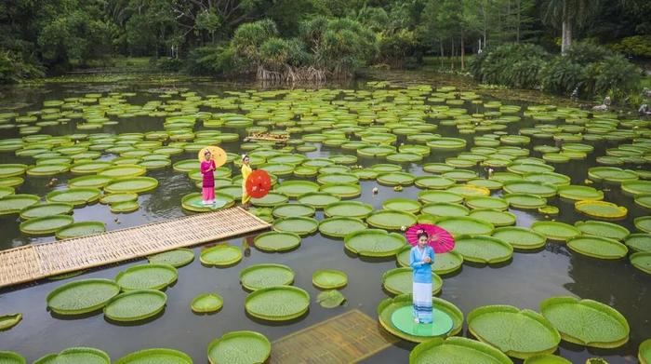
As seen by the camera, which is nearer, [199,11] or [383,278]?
[383,278]

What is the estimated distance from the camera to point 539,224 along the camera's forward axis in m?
8.48

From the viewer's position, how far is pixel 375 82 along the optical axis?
31.2 meters

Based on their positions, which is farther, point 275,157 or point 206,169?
point 275,157

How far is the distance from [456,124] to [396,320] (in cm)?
1301

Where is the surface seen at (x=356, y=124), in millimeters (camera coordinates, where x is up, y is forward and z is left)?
(2088, 17344, -1128)

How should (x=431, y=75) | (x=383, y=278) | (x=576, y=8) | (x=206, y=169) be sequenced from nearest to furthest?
(x=383, y=278) < (x=206, y=169) < (x=576, y=8) < (x=431, y=75)

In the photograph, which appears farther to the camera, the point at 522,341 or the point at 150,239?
the point at 150,239

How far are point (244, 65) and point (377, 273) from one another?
27.0 meters

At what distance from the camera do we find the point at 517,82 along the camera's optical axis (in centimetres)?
2711

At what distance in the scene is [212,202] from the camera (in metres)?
9.52

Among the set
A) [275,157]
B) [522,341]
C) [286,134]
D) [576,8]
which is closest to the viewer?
[522,341]

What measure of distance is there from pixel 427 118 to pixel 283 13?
23.3 m

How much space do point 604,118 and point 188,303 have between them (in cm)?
1686

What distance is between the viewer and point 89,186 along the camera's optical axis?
10688 mm

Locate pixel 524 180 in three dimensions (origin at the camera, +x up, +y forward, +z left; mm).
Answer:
(41, 10594, -4391)

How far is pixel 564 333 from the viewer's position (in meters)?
5.49

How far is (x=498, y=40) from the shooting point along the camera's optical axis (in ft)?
120

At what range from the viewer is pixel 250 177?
29.7ft

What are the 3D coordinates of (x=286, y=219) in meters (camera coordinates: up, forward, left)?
(-0.68, 8.79, 0.71)

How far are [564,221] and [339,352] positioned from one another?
5688 millimetres

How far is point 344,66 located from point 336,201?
24.5m

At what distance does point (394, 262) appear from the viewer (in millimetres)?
7477
